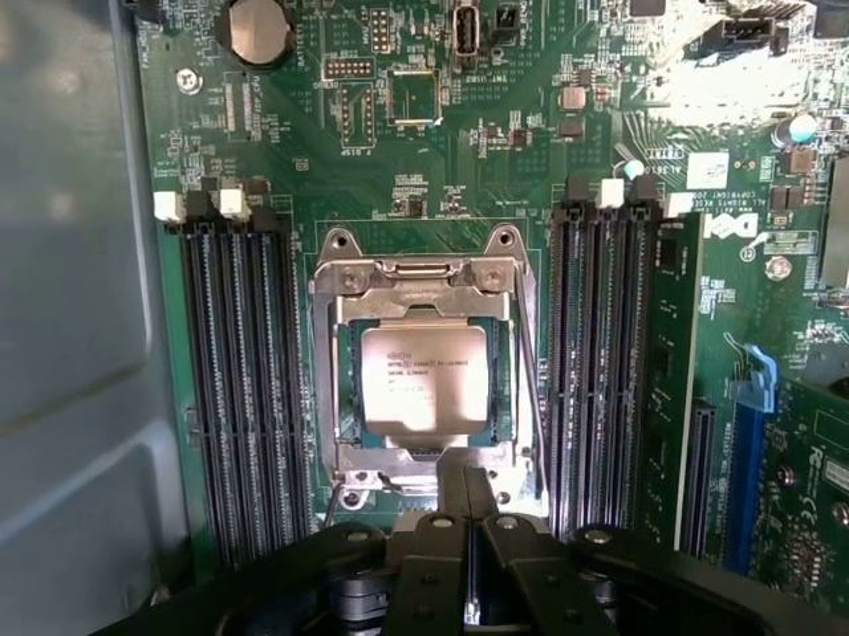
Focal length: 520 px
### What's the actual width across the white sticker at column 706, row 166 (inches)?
The white sticker at column 706, row 166: about 0.5 inches.

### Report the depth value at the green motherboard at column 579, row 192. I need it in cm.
It's about 15.4 centimetres away.

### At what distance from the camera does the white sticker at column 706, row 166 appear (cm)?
Depth: 17.0 centimetres.

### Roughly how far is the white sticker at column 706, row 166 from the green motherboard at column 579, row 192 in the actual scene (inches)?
roughly 2.0 inches

